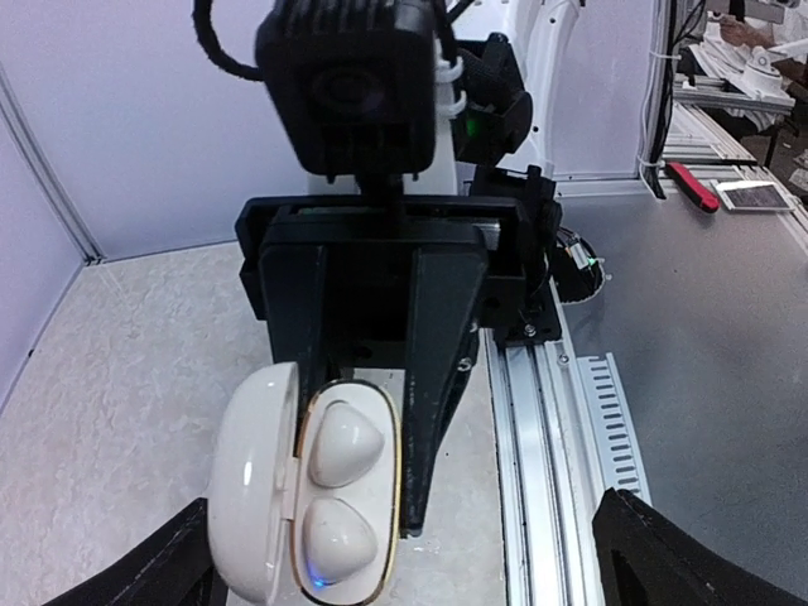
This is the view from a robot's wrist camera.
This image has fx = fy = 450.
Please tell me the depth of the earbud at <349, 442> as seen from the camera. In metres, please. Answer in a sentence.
That's 0.089m.

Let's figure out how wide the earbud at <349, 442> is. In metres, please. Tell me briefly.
0.013m or so.

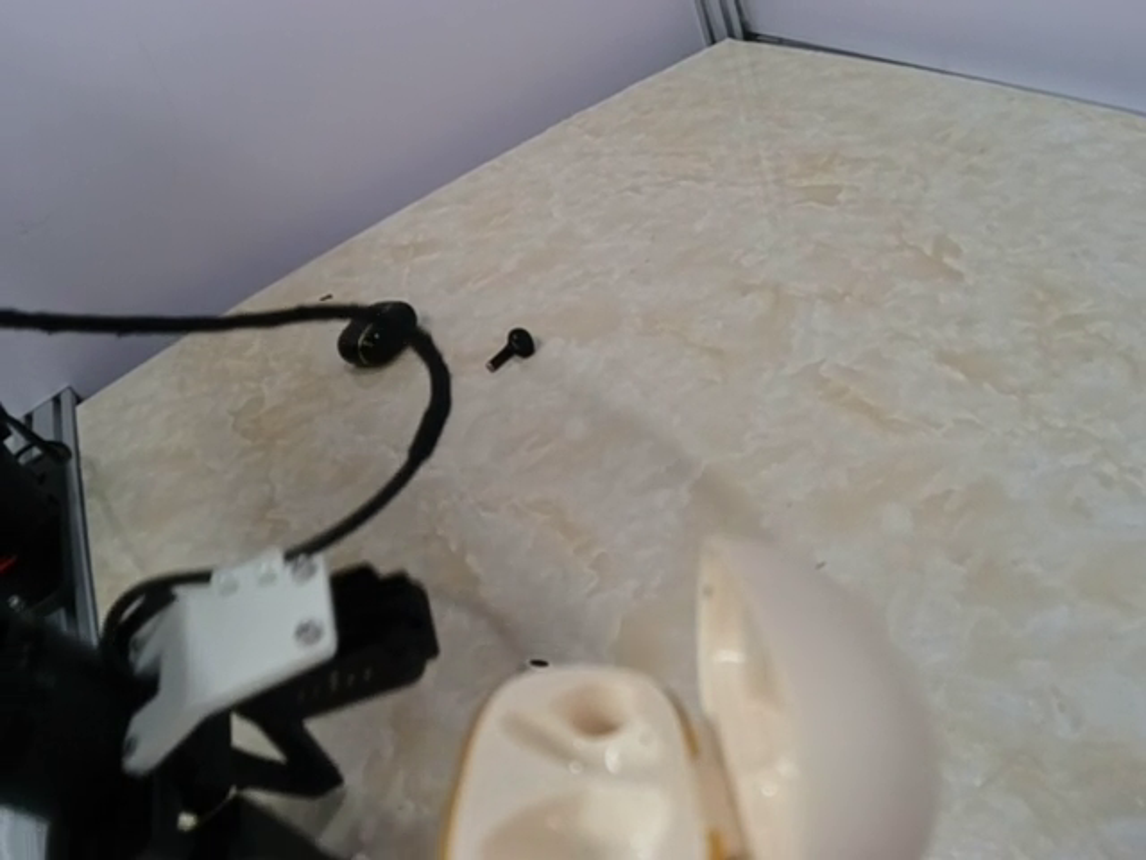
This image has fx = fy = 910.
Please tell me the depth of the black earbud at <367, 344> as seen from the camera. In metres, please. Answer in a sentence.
That's 0.574m.

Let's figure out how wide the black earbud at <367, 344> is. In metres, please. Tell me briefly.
0.028m or so.

